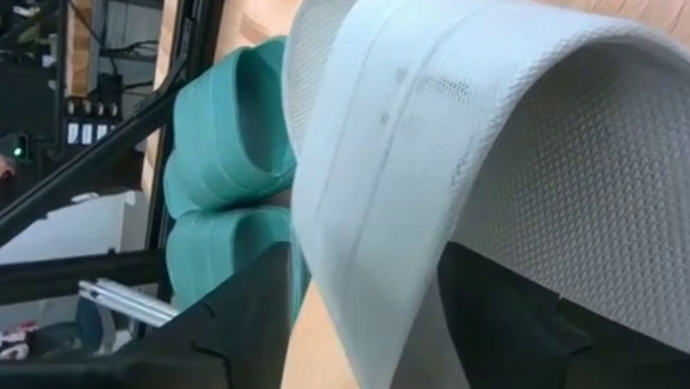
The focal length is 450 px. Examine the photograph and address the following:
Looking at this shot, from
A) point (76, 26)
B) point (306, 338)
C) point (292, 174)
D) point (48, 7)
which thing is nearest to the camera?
point (306, 338)

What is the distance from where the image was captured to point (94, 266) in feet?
1.61

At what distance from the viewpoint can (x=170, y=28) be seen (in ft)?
1.73

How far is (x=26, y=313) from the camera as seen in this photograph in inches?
135.95

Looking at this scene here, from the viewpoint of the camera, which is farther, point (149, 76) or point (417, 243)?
point (149, 76)

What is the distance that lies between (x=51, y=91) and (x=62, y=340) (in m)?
2.61

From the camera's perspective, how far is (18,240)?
1.445 ft

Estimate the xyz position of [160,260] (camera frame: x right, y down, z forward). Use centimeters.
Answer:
(-22.2, 7.9, 53.3)

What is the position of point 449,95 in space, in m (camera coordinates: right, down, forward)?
(0.020, -0.019, 0.085)

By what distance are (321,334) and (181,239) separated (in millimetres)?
180

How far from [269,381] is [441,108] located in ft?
0.20

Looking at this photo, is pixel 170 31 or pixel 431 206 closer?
pixel 431 206

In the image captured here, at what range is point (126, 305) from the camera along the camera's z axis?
0.49 metres

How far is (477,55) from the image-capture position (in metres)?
0.08

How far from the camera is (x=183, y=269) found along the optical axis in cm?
35.6

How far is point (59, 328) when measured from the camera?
338.5cm

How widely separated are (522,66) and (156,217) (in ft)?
1.76
